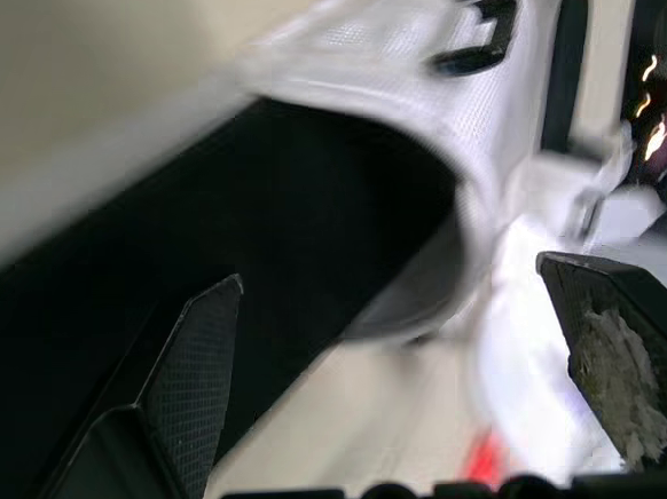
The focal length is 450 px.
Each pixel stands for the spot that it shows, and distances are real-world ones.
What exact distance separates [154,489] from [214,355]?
25mm

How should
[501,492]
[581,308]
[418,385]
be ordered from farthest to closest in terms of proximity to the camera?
[418,385]
[581,308]
[501,492]

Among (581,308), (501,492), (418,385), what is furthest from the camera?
(418,385)

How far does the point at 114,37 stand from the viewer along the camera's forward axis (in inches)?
4.17

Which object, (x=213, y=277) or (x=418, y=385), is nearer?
(x=213, y=277)

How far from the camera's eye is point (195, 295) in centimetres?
8.2

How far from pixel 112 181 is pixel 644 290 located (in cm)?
11.3

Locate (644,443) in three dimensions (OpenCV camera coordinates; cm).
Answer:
(4.8, 3.0, 6.6)

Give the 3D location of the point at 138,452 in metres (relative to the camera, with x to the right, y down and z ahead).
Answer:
(-0.027, 0.028, 0.062)

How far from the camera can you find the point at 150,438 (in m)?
0.064

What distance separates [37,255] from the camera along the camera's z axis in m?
0.098

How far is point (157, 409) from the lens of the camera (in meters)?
0.064

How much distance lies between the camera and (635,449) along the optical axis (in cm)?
6.8

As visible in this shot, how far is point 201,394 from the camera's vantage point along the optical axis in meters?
0.078

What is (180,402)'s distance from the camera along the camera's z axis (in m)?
0.071

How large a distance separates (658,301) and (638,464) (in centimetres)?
2.6

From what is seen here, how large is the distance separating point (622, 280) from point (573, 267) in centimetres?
1.4

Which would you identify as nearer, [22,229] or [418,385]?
[22,229]

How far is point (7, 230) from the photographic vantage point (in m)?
0.106

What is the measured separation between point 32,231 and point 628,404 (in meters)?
0.125

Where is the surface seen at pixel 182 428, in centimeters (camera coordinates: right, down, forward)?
(-2.4, 2.8, 7.1)
